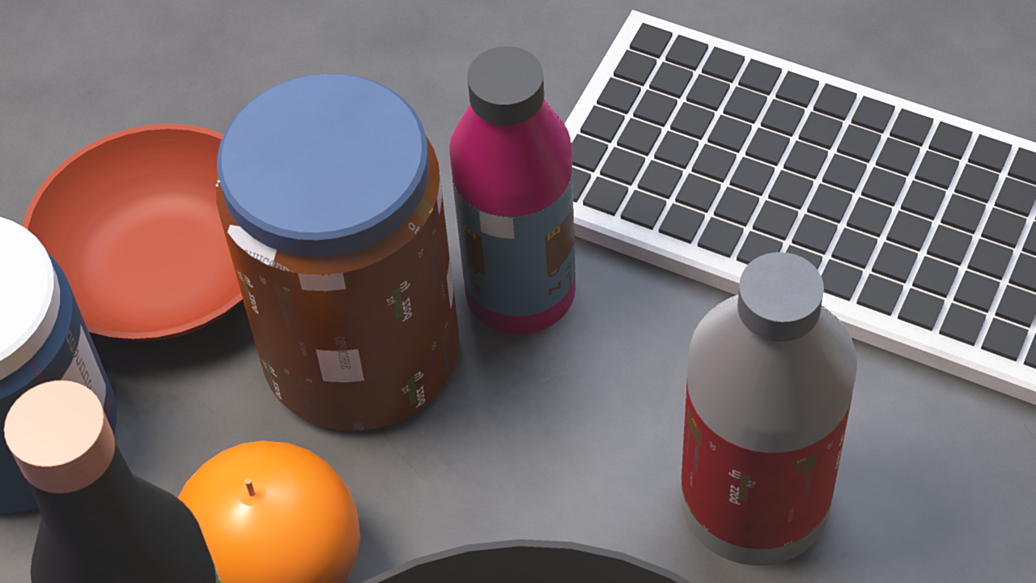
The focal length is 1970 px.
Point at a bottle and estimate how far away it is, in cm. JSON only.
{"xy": [766, 414], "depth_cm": 72.2}
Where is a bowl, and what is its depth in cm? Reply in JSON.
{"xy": [140, 232], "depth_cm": 92.1}
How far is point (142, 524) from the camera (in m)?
0.64
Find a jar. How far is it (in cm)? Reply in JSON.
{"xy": [340, 249], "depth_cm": 74.9}
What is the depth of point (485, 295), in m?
0.87
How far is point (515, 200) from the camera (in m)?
0.80
